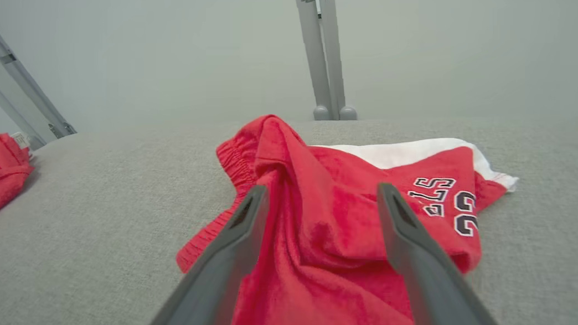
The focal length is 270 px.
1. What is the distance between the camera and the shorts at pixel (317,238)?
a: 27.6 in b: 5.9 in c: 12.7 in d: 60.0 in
b
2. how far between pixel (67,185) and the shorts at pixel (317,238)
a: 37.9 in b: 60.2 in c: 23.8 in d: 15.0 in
d
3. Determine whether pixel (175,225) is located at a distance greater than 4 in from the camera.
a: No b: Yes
b
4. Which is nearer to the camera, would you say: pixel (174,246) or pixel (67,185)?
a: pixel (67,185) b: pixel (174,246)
b
